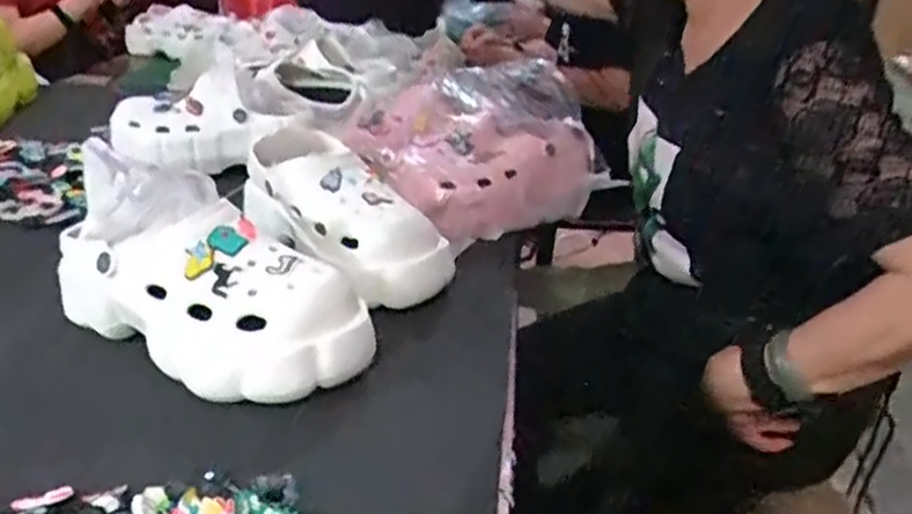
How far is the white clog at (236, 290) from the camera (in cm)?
56.8
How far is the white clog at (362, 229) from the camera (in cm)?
71.2
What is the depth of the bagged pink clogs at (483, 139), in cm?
87.4
